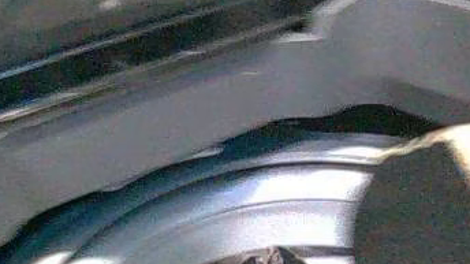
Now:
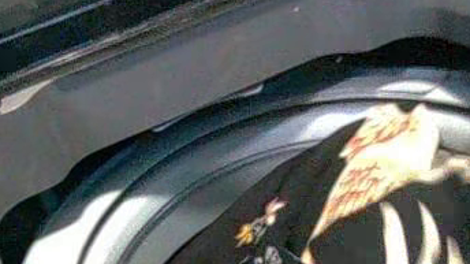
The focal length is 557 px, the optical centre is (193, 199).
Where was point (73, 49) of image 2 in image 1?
[20, 106]
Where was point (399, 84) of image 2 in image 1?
[348, 148]
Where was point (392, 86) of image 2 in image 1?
[342, 151]
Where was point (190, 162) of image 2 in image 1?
[142, 223]
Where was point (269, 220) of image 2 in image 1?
out of view
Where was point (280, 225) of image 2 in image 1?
out of view
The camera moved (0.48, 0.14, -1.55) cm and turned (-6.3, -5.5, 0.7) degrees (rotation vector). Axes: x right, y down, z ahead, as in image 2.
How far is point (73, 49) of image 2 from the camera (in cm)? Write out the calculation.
Match in image 1: (20, 106)
Lens distortion: small
Corrected for the turn = (20, 106) rotated by (6.3, 5.5, -0.7) degrees = (72, 47)
Disparity in y = 47 − 49 = -2 px, too small to triangulate
Depth by eye ≈ 40.0 cm
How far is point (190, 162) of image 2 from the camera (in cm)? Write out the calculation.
Match in image 1: (142, 223)
Lens distortion: small
Corrected for the turn = (142, 223) rotated by (6.3, 5.5, -0.7) degrees = (196, 162)
Disparity in x = 196 − 190 = 6 px, too small to triangulate
Depth by eye ≈ 49.0 cm
